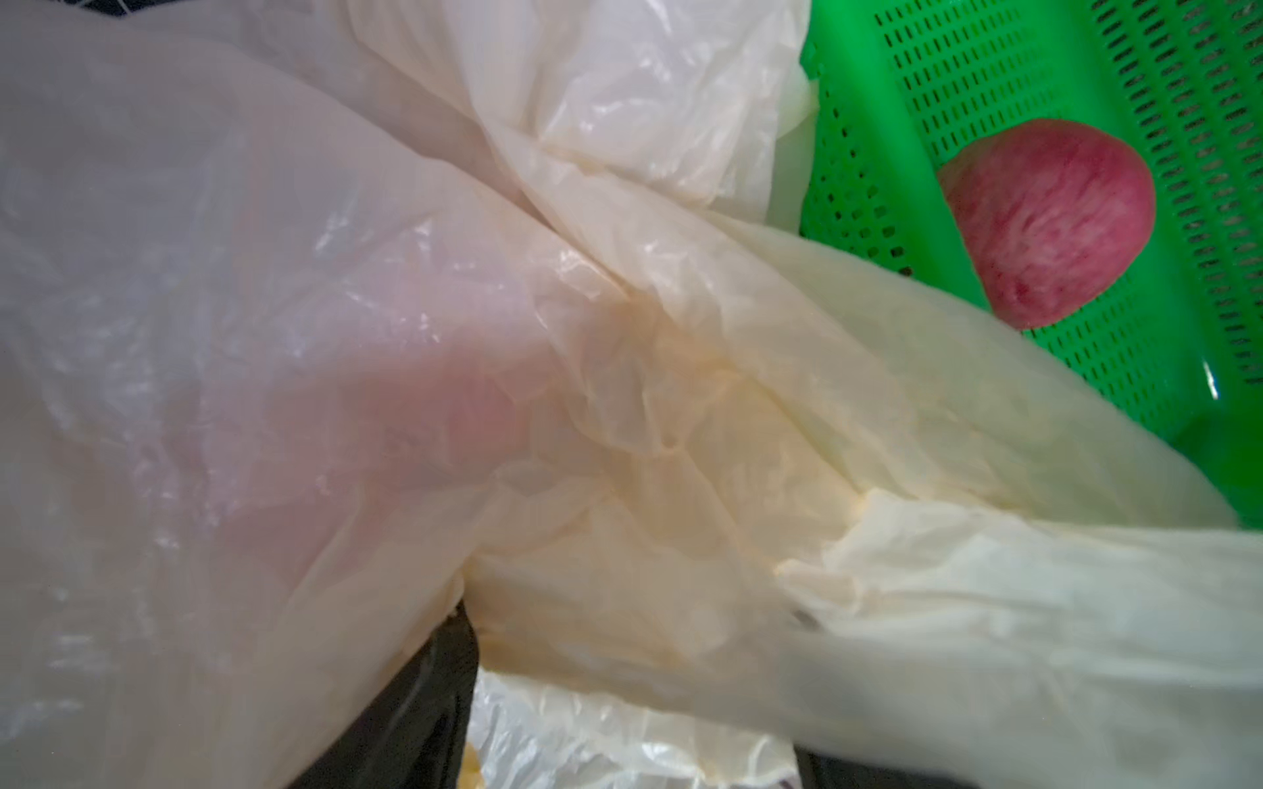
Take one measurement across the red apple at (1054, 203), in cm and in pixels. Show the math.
Physical size ≈ 6.6 cm
Edges: (1020, 124), (1095, 297)
Size in the image = √((1095 − 1020)² + (297 − 124)²) = 189 px
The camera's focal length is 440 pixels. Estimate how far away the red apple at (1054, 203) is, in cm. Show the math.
Distance = focal length × physical size / size in the image = 440 × 6.6 / 189 = 15.4 cm
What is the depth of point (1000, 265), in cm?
16.8
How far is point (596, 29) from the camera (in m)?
0.10
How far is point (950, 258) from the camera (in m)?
0.13
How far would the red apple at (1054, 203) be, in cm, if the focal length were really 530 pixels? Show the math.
Distance = focal length × physical size / size in the image = 530 × 6.6 / 189 = 18.5 cm
